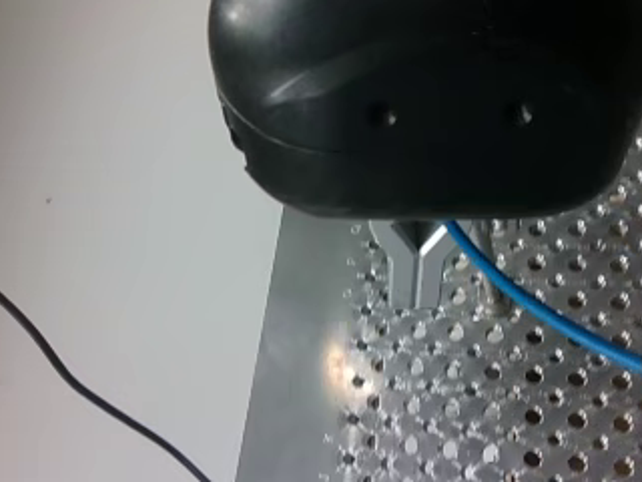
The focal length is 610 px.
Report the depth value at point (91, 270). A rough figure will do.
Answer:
Approximately 52 in.
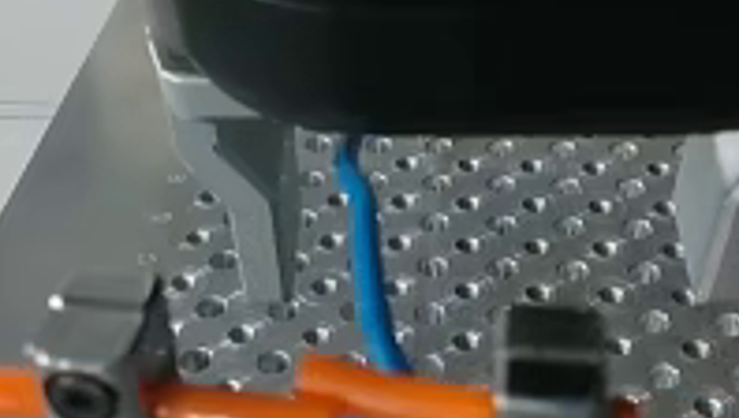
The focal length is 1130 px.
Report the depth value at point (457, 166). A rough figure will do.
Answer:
Approximately 14 in.
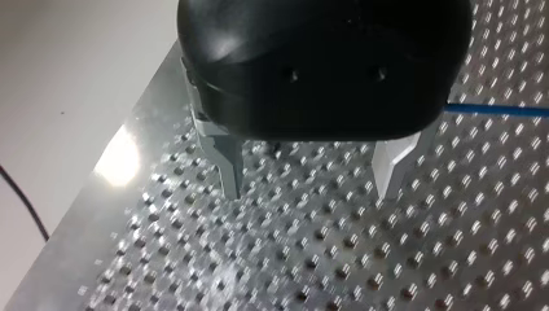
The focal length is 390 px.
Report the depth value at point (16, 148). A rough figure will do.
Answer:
Approximately 54 in.
